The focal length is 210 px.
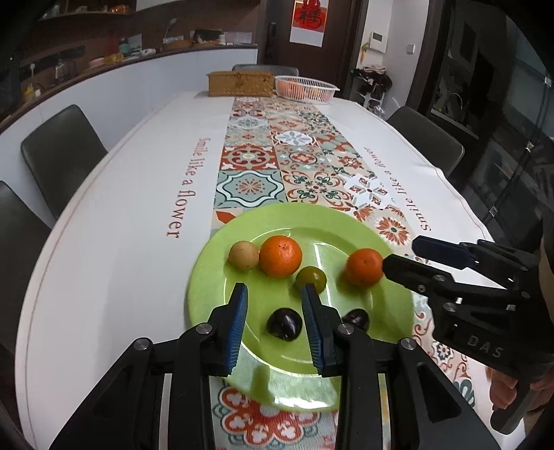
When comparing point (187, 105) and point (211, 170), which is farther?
point (187, 105)

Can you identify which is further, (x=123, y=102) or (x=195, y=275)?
(x=123, y=102)

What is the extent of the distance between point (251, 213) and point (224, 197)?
0.068m

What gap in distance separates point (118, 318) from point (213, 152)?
0.316 meters

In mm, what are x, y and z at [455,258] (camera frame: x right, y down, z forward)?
(141, 18, 121)

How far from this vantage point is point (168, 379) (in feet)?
0.431

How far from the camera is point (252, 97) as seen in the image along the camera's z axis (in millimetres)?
681

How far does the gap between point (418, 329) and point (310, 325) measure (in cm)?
17.7

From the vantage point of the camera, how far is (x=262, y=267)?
0.190 m

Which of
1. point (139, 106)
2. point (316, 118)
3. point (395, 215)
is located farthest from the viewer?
point (139, 106)

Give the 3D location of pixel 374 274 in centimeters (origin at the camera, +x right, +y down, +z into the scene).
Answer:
(9.5, 3.7, 18.5)

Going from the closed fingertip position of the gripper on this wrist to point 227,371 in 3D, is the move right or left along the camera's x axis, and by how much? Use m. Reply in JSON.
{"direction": "left", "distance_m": 0.017}

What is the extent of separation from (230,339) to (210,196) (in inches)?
9.25

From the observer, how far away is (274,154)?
0.369 metres

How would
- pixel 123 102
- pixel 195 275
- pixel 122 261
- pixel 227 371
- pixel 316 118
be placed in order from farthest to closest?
1. pixel 123 102
2. pixel 316 118
3. pixel 122 261
4. pixel 195 275
5. pixel 227 371

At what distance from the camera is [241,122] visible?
1.562 feet

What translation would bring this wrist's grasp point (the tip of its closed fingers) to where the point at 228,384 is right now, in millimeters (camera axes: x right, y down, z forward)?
(-36, 85, 7)

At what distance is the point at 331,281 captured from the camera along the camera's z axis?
0.672 ft

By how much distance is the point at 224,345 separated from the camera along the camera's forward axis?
73mm

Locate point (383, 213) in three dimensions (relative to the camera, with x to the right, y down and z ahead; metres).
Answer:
(0.167, -0.034, 0.293)

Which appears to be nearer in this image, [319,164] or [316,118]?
[319,164]

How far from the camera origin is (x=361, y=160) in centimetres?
40.3

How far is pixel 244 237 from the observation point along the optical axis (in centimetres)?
21.6

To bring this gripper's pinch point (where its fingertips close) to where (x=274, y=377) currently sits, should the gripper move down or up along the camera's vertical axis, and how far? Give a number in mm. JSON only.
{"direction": "down", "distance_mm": 71}

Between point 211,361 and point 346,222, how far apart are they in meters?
0.216

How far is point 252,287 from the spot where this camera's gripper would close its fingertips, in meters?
0.066

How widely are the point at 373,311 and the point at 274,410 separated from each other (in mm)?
130
